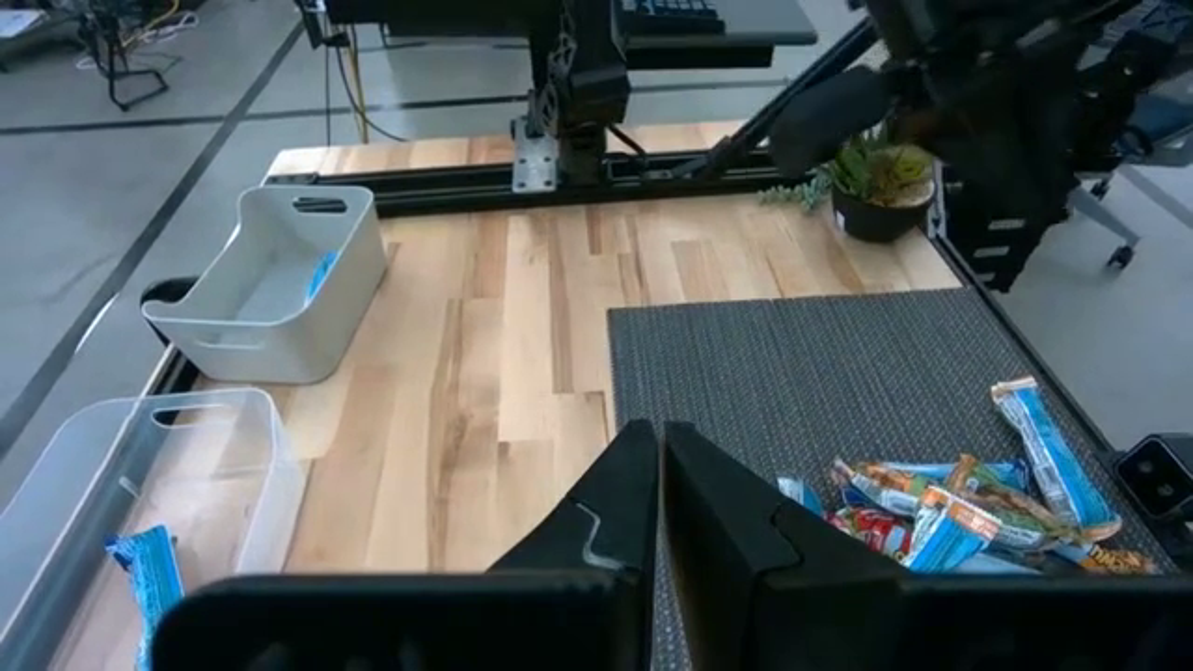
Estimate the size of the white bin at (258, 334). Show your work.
Real size ~ 21.8 cm
Edges: (206, 373), (368, 193)
Size in the image = sqrt((368 - 206)**2 + (373 - 193)**2) = 242 px
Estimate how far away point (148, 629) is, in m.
0.350
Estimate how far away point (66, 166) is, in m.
2.449
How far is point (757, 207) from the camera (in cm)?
68.7
